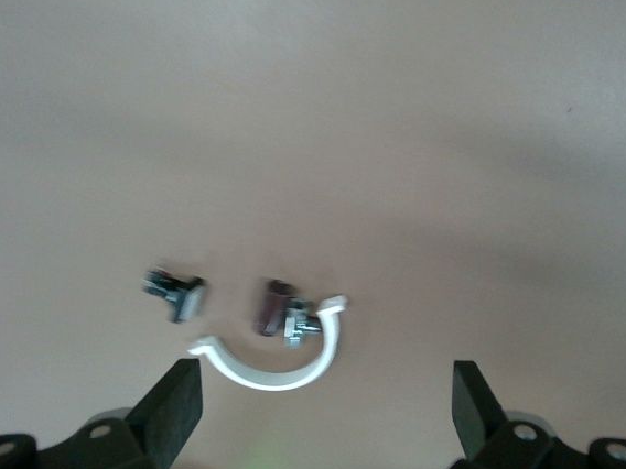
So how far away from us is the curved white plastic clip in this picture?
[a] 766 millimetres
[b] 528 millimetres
[b]
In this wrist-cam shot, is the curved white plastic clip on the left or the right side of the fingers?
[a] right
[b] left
[b]
